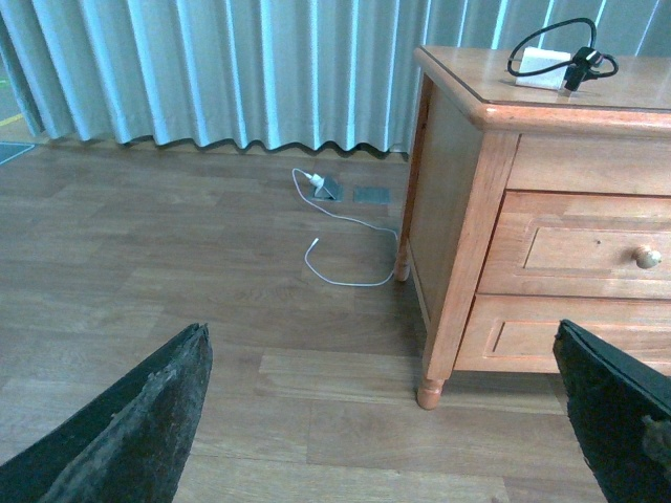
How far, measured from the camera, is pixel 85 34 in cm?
144.9

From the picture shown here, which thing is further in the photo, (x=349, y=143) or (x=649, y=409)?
(x=349, y=143)

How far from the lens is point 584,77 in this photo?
1.402ft

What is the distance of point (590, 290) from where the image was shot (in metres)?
0.541

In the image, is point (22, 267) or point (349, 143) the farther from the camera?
point (349, 143)

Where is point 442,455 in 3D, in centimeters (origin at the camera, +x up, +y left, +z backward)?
(-30.7, -16.7, -64.6)

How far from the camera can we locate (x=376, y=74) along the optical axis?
1528 mm

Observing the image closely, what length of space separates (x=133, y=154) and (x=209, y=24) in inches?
22.87

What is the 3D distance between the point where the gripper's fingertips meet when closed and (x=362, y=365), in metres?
0.720

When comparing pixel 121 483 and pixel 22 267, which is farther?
pixel 22 267

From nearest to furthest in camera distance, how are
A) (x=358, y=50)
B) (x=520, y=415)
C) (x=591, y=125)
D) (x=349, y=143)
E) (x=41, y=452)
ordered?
(x=41, y=452)
(x=591, y=125)
(x=520, y=415)
(x=358, y=50)
(x=349, y=143)

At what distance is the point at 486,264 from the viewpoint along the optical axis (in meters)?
0.519

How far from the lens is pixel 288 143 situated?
5.573 feet

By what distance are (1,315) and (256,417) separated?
2.025 ft

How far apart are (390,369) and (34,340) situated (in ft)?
2.314

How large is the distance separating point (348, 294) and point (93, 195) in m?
0.936

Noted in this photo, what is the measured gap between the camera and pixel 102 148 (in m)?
1.688

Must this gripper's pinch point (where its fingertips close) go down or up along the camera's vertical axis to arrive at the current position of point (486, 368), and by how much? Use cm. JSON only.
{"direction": "down", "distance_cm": 14.7}

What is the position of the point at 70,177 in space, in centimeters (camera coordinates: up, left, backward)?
(27.9, 92.0, -144.1)

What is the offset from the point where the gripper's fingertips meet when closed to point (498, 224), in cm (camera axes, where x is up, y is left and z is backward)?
(6.0, -18.2, -38.6)

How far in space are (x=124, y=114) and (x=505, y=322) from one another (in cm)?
162.2

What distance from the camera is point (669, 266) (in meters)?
0.522

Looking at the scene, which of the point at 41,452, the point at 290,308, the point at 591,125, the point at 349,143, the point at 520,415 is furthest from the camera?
the point at 349,143

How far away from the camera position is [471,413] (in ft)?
2.325

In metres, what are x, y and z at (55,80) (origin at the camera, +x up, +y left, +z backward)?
(0.667, 1.052, -1.553)

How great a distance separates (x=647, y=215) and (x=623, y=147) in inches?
4.05

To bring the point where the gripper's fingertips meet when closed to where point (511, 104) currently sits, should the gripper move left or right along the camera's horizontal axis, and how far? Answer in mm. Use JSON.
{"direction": "right", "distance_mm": 162}
